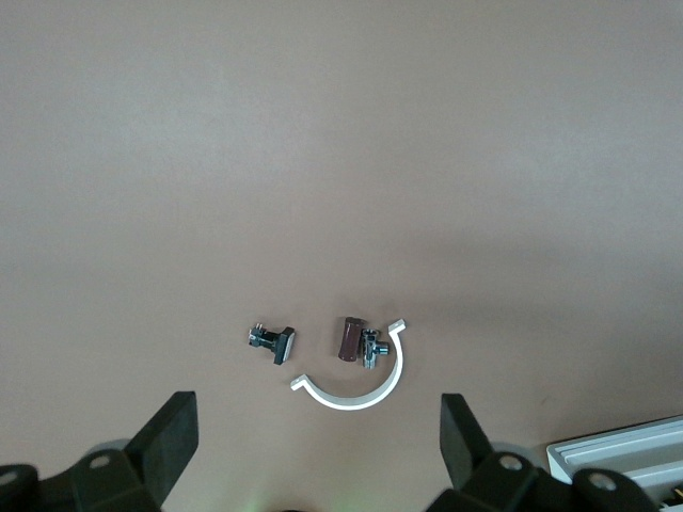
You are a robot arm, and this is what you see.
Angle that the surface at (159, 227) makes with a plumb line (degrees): 90
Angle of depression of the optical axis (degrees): 79
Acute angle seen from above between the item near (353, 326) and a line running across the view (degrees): 78
